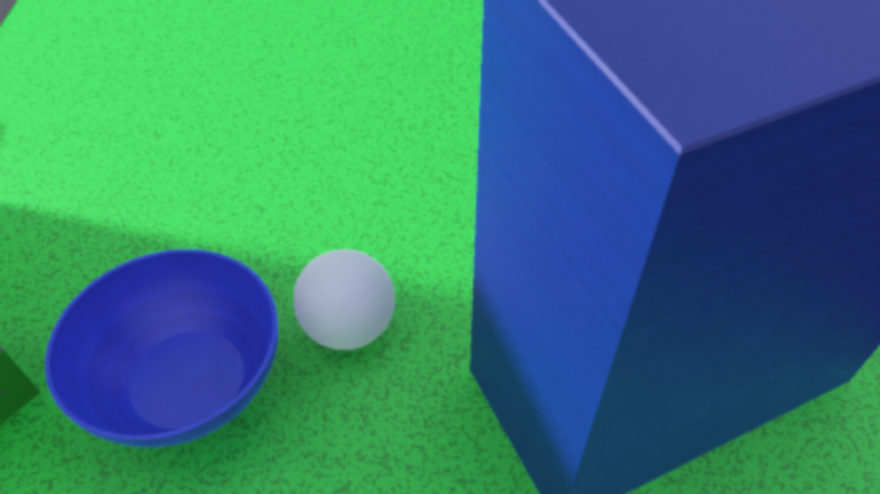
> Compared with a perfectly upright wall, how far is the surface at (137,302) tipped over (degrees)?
31
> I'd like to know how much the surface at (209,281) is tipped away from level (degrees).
63
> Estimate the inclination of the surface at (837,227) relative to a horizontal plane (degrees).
90
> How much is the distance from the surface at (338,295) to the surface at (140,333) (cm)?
9.0
